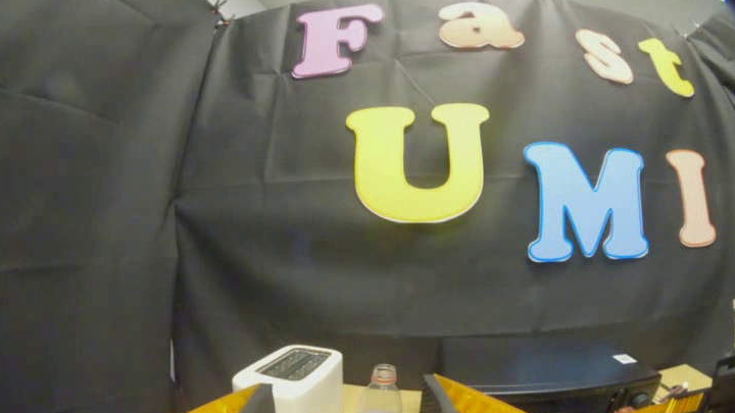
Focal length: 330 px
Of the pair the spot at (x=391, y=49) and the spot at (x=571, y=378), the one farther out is the spot at (x=391, y=49).
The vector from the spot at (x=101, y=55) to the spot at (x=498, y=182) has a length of 108.8 centimetres.
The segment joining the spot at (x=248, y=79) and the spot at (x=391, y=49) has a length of 46.1 centimetres.
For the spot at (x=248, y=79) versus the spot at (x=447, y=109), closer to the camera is the spot at (x=447, y=109).
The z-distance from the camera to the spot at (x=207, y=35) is 98.2 centimetres.
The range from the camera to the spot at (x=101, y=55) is 55.0 centimetres.
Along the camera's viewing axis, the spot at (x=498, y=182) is 74.5 centimetres out.
